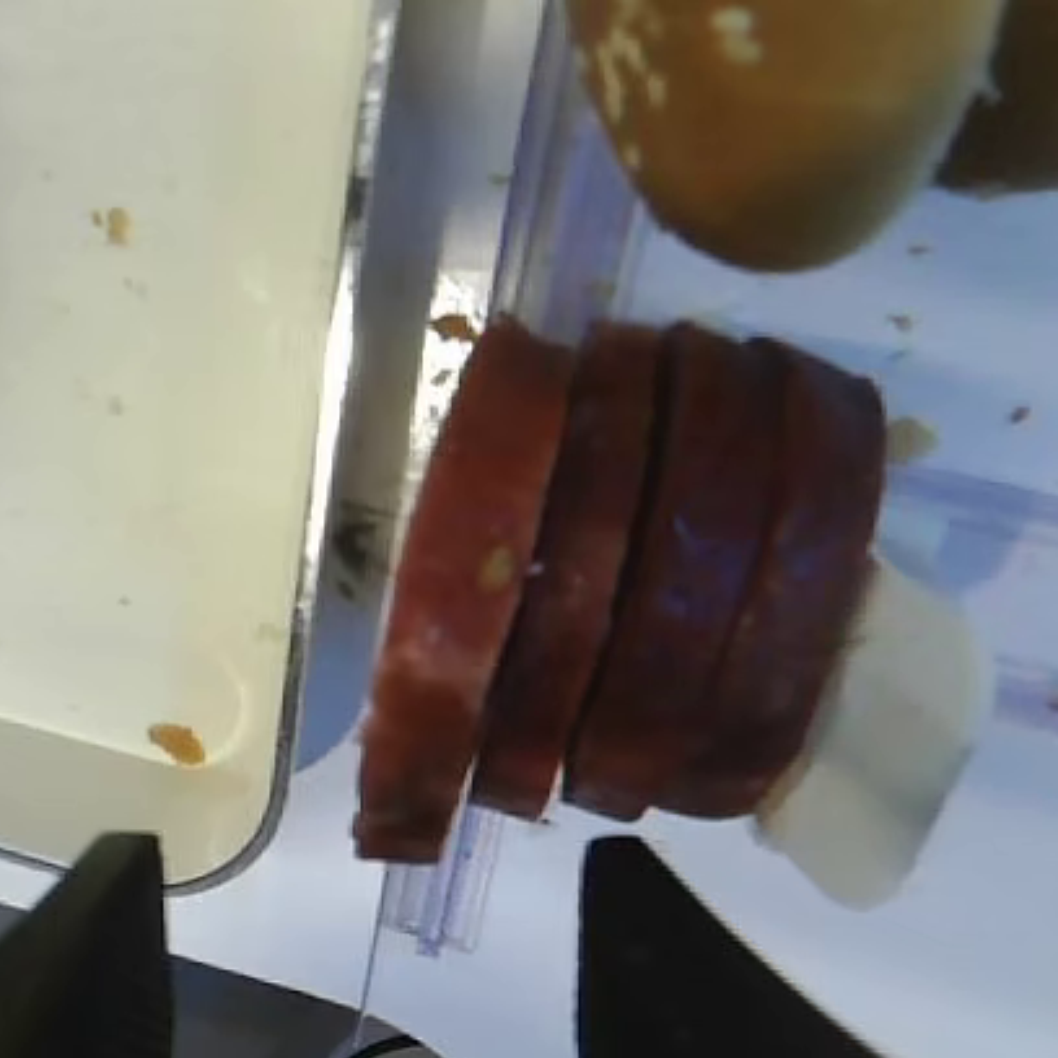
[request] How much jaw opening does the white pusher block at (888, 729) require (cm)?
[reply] around 1.6 centimetres
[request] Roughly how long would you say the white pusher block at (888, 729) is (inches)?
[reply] around 1.5 inches
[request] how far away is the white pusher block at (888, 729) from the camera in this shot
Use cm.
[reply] around 13.8 centimetres
